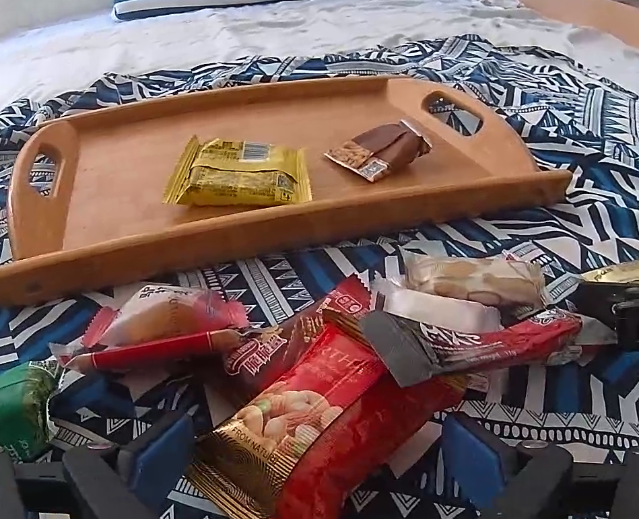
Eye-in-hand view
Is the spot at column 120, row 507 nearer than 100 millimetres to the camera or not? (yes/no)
Yes.
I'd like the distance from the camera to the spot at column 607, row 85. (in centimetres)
62.5
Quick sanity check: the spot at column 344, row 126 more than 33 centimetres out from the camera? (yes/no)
Yes.
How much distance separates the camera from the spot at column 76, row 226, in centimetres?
28.8
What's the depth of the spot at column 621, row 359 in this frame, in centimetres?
19.8
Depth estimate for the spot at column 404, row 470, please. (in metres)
0.161
